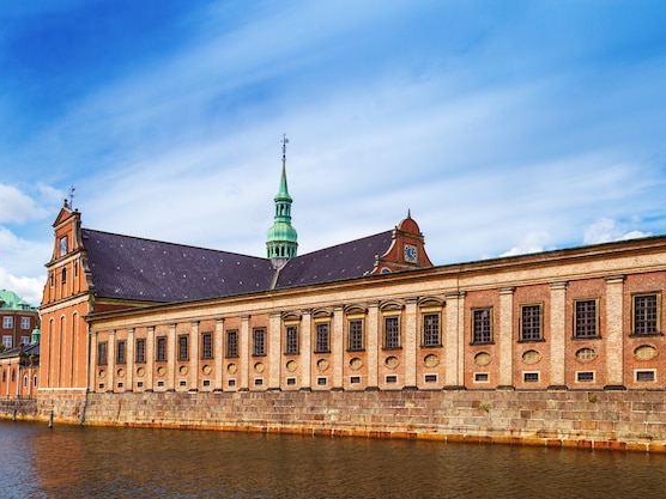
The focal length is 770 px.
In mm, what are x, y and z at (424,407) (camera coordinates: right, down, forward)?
(5035, 8689, 42114)

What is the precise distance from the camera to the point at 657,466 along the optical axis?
2863 centimetres

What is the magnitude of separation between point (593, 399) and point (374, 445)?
10.9 m

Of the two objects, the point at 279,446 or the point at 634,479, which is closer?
the point at 634,479

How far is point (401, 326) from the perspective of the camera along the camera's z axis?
44.4 metres

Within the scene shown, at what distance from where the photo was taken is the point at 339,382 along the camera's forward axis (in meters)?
47.0

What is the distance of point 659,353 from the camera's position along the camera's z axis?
112ft

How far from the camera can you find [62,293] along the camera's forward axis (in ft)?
248

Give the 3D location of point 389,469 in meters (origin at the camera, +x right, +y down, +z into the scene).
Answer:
(2.17, 8.40, 29.22)

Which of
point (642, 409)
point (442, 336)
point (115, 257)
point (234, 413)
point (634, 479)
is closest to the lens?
point (634, 479)

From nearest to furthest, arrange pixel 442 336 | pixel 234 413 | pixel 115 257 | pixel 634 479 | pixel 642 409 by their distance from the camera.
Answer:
pixel 634 479
pixel 642 409
pixel 442 336
pixel 234 413
pixel 115 257

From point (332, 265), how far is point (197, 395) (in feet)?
80.2

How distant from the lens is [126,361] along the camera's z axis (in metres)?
63.2

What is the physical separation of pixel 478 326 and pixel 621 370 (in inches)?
319

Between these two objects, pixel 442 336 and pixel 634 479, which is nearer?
pixel 634 479

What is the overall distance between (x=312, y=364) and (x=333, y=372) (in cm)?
198

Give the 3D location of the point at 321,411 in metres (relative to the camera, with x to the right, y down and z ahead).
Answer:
(-0.70, 9.91, 47.05)

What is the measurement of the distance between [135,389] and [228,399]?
38.4ft

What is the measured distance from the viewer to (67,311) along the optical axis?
73.8m

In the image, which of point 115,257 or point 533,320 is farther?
point 115,257

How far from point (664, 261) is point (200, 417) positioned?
3395cm

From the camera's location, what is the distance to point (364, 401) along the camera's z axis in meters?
45.0

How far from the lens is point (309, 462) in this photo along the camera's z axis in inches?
1258
